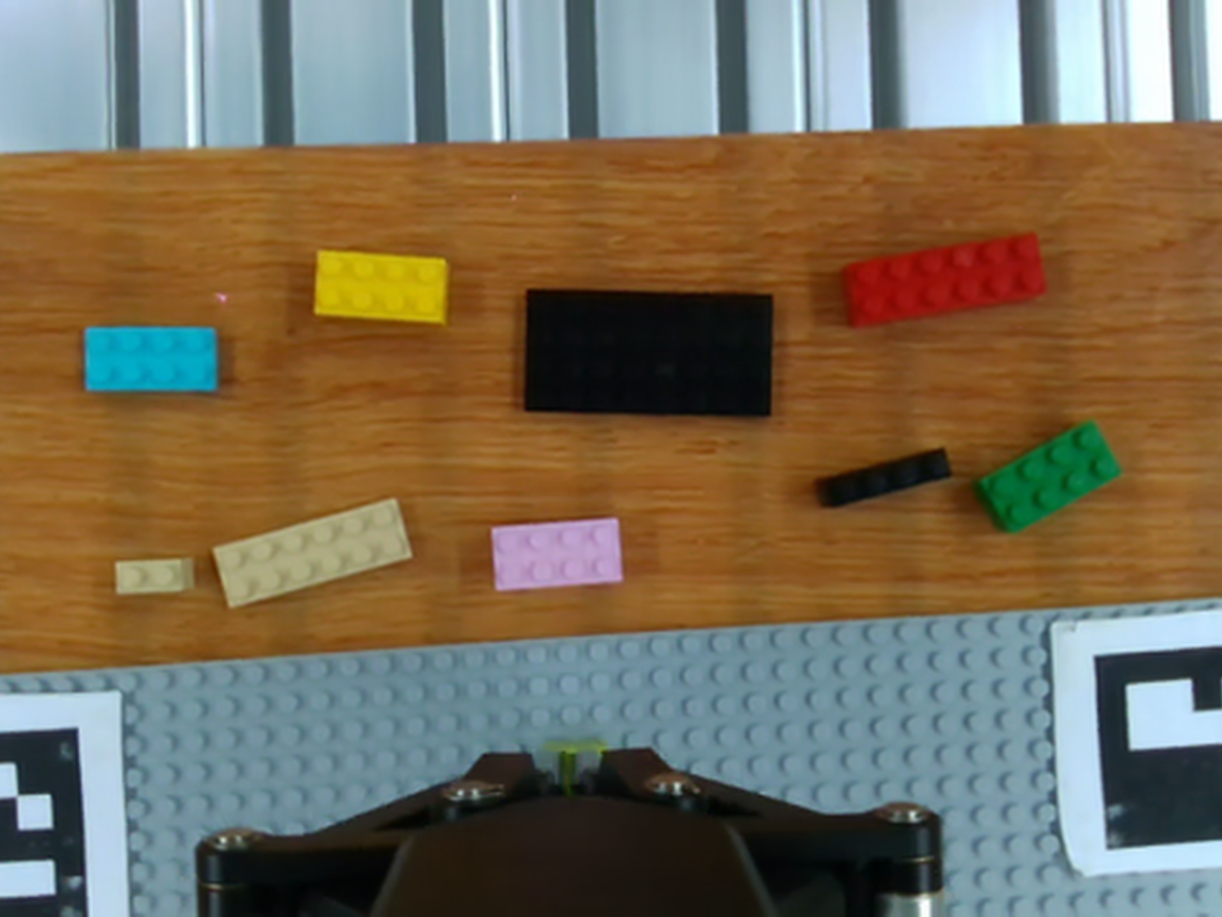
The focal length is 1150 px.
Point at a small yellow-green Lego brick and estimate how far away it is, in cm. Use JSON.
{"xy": [390, 289], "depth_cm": 29.1}
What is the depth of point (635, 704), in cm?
29.7
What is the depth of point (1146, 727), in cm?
29.8
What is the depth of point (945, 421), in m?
0.302
